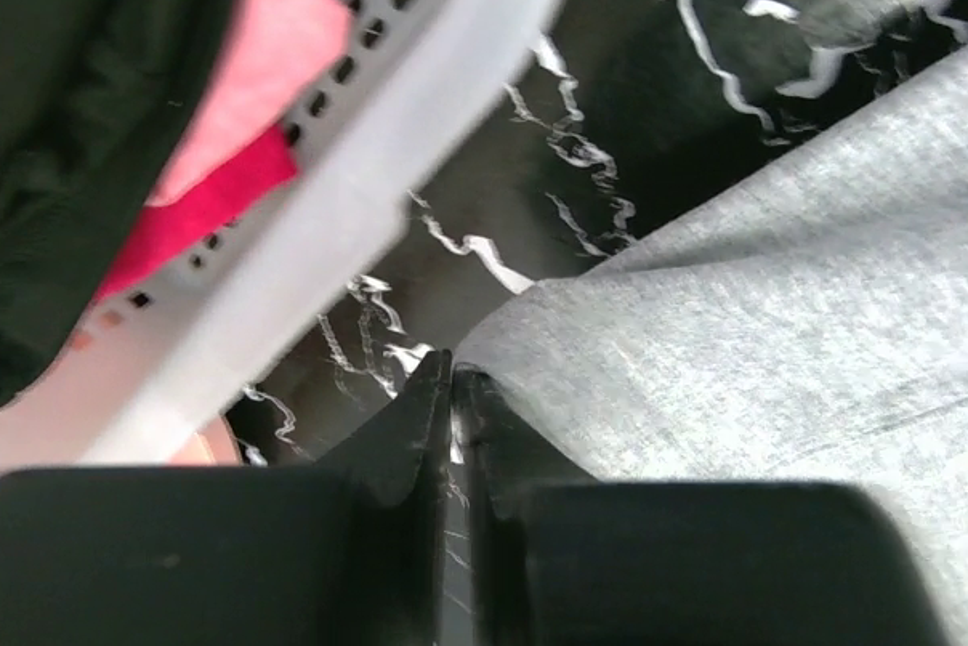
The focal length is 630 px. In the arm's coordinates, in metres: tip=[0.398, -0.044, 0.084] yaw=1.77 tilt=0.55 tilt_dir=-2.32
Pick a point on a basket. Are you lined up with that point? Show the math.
Basket: pixel (250, 286)
Spot straight below the gripper: (490, 326)
Offset right in the image ≈ -0.038 m
Offset up in the image ≈ 0.026 m
Image right, in the arm's axes = (cos(yaw), sin(yaw)) = (cos(1.77), sin(1.77)) = (-0.198, 0.980)
Image up, in the arm's axes = (-sin(yaw), cos(yaw)) = (-0.980, -0.198)
Move = offset right * image right + offset up * image up = -0.038 * (-0.198, 0.980) + 0.026 * (-0.980, -0.198) = (-0.018, -0.042) m
Goal = tip + move = (0.398, -0.044) + (-0.018, -0.042) = (0.380, -0.086) m
Distance to move = sqrt((-0.018)^2 + (-0.042)^2) = 0.046 m
Lined up (within 0.02 m)? 0.046 >= 0.02, so no
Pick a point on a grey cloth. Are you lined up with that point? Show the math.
Grey cloth: pixel (786, 334)
Spot straight below the gripper: (490, 326)
Offset right in the image ≈ 0.073 m
Offset up in the image ≈ 0.008 m
Image right, in the arm's axes = (cos(yaw), sin(yaw)) = (cos(1.77), sin(1.77)) = (-0.198, 0.980)
Image up, in the arm's axes = (-sin(yaw), cos(yaw)) = (-0.980, -0.198)
Move = offset right * image right + offset up * image up = 0.073 * (-0.198, 0.980) + 0.008 * (-0.980, -0.198) = (-0.022, 0.070) m
Goal = tip + move = (0.398, -0.044) + (-0.022, 0.070) = (0.376, 0.026) m
Distance to move = sqrt((-0.022)^2 + 0.070^2) = 0.073 m
Lined up (within 0.02 m)? 0.073 >= 0.02, so no
